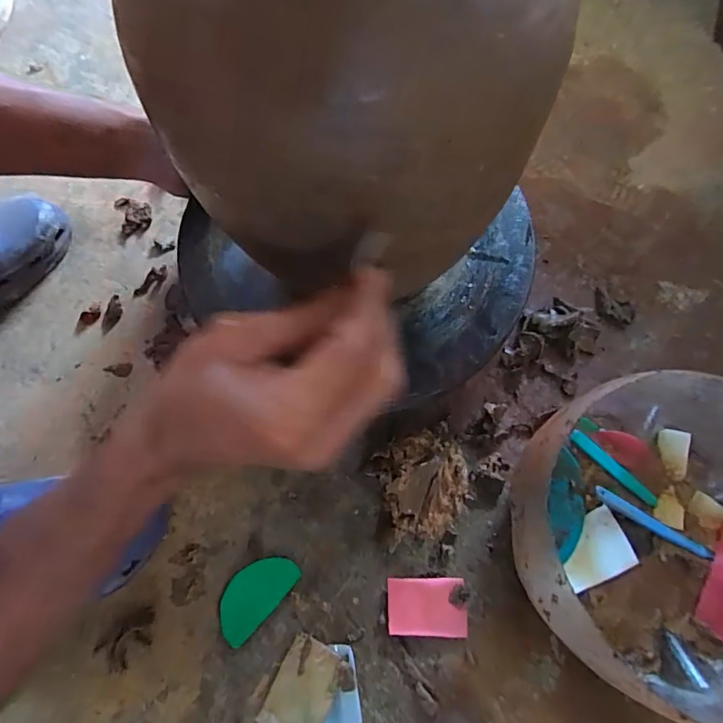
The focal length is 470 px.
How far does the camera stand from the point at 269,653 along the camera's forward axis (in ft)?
1.366

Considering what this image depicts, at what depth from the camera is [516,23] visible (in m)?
0.196

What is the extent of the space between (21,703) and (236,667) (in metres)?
0.179

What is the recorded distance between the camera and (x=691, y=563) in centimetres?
42.3

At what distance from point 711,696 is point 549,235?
0.466 m

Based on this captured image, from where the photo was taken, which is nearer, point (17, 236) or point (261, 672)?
point (261, 672)

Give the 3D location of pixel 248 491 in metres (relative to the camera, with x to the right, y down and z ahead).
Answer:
(-0.113, 0.129, 0.464)

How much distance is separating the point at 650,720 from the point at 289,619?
0.322m

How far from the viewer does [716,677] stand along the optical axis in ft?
1.250

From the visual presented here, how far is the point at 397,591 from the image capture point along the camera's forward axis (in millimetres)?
426

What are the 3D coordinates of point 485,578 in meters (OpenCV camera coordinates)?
(0.116, 0.203, 0.436)

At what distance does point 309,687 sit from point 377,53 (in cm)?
45.7

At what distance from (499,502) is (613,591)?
0.388 feet

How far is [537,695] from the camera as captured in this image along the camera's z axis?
404mm

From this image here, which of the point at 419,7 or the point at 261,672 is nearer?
the point at 419,7

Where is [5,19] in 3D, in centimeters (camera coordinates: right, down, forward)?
(-53.7, -51.5, 70.3)

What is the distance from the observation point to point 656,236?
0.566 meters

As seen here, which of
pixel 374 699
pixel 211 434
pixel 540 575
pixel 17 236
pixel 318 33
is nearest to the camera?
pixel 318 33

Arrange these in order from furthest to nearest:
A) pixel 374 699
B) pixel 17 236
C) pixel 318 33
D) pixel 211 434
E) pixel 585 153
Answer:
1. pixel 585 153
2. pixel 17 236
3. pixel 374 699
4. pixel 211 434
5. pixel 318 33

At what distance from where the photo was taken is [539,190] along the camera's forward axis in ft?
1.937

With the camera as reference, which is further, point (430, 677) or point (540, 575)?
point (430, 677)

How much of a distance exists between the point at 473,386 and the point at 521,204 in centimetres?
18.9

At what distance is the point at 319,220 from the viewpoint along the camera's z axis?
241 mm
